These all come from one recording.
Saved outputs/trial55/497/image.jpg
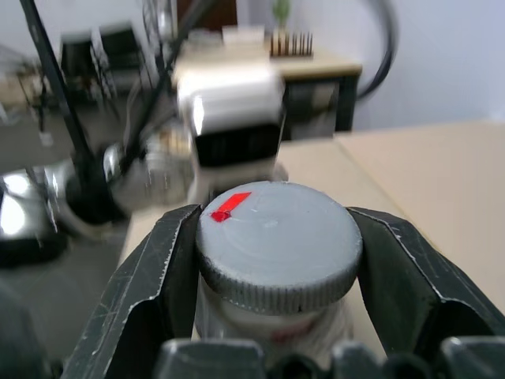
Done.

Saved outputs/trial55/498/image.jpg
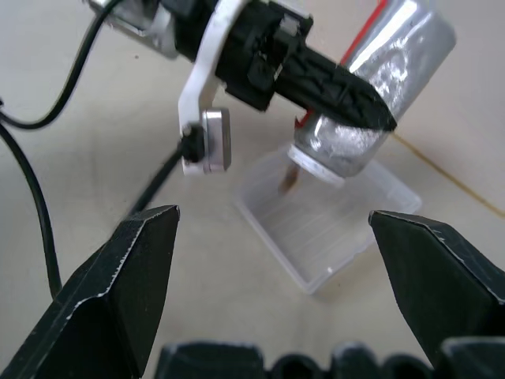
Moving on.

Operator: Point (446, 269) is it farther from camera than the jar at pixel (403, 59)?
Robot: no
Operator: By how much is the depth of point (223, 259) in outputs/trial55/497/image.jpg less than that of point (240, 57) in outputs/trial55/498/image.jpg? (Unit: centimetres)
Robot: 9.0
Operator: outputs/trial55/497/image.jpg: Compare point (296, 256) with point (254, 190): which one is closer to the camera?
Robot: point (296, 256)
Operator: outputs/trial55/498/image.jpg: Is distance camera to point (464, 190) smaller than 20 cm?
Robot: no
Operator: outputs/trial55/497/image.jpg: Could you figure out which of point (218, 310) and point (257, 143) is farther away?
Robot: point (257, 143)
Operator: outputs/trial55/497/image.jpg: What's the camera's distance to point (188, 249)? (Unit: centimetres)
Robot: 7.9
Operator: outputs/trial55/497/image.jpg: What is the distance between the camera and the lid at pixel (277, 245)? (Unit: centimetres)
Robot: 8.4
